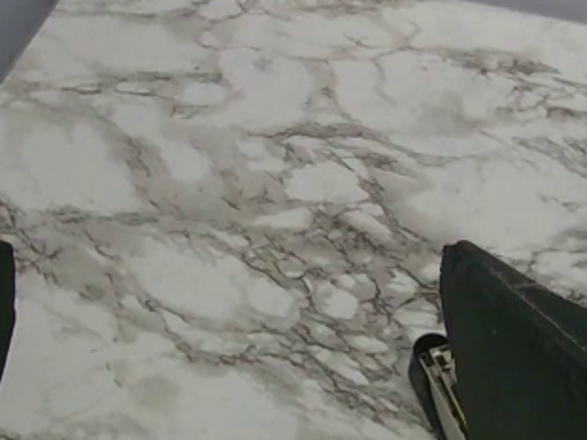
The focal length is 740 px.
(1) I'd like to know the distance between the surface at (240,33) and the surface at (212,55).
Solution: Roughly 40 millimetres.
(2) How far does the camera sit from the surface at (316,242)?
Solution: Roughly 502 millimetres.
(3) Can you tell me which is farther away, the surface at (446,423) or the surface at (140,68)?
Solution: The surface at (140,68).
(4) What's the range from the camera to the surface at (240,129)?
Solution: Roughly 558 millimetres.
